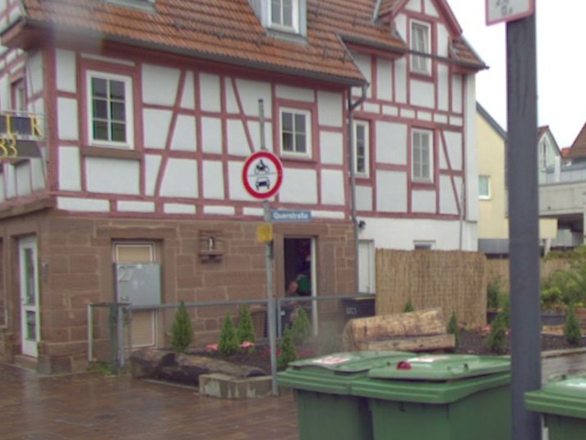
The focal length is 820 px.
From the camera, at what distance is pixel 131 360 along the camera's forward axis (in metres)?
13.0

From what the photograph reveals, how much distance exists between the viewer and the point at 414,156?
20.8 metres

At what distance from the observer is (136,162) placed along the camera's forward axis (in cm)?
1518

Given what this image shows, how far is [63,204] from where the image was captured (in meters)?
14.4

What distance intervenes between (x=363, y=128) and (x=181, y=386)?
10016 mm

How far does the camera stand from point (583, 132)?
49.7 meters

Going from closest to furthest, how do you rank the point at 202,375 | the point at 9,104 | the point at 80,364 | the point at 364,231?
the point at 202,375 < the point at 80,364 < the point at 9,104 < the point at 364,231

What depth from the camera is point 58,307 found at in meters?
14.2

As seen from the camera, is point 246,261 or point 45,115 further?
point 246,261

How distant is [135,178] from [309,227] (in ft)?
12.5

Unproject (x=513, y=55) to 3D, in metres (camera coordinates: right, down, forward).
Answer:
(0.89, -0.65, 3.29)

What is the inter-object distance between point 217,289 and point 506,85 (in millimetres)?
12899

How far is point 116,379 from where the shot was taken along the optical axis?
13.0 metres

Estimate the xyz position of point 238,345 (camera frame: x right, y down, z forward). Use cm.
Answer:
(-76, 178, 1203)

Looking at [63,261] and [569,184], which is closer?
[63,261]

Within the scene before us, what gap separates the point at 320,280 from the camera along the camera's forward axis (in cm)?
1728

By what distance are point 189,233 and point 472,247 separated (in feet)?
30.2

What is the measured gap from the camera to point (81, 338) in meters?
14.4

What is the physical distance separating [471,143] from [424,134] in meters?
1.57

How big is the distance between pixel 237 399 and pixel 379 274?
10.4 meters

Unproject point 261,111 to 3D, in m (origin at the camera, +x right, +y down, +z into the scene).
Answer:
(-0.57, -2.08, 16.78)

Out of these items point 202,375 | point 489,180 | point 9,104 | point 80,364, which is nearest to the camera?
point 202,375

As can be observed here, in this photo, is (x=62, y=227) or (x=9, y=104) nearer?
(x=62, y=227)
